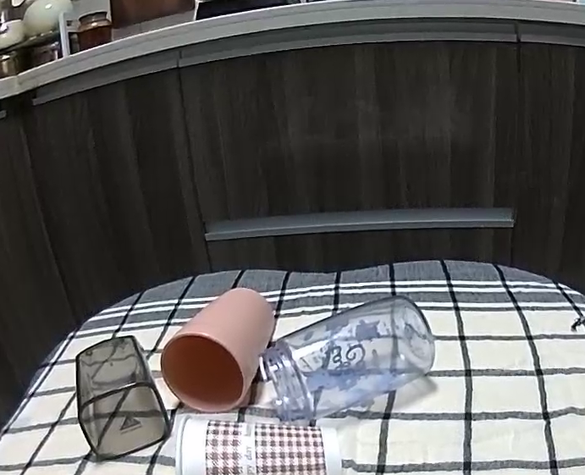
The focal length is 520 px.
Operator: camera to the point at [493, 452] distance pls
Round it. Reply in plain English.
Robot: I'd estimate 31 cm.
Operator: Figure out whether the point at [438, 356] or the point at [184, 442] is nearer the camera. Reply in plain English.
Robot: The point at [184, 442] is closer.
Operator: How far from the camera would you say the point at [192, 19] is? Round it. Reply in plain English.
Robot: It's 142 cm away.
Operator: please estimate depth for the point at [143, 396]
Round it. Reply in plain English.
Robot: Close to 43 cm.
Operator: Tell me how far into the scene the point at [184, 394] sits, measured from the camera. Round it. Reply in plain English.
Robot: 41 cm, roughly.
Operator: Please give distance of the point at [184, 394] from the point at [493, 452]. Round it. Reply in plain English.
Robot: ~25 cm
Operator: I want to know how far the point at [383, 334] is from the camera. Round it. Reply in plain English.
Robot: 37 cm, roughly.
